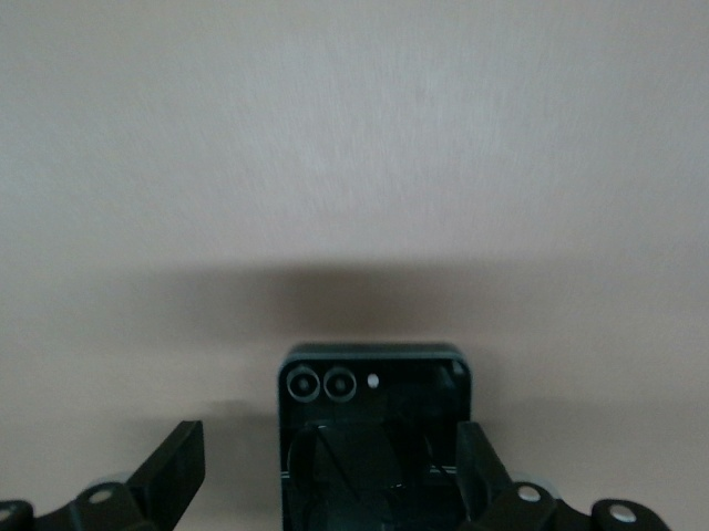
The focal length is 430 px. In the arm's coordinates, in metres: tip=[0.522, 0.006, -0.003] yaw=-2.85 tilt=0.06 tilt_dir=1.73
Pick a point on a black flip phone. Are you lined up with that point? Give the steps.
Black flip phone: at (370, 414)
Spot straight below the gripper: (331, 432)
Offset right in the picture ≈ 0.015 m
Offset up in the picture ≈ 0.010 m
Picture right, in the arm's axes = (cos(yaw), sin(yaw)) = (cos(-2.85), sin(-2.85)) = (-0.958, -0.287)
Picture up, in the arm's axes = (-sin(yaw), cos(yaw)) = (0.287, -0.958)
Move = offset right · picture right + offset up · picture up = 0.015 · (-0.958, -0.287) + 0.010 · (0.287, -0.958) = (-0.011, -0.014) m
New position = tip + move = (0.522, 0.006) + (-0.011, -0.014) = (0.511, -0.008) m
Distance to move = √((-0.011)² + (-0.014)²) = 0.018 m
Lined up (within 0.02 m)? 0.018 < 0.02, so yes
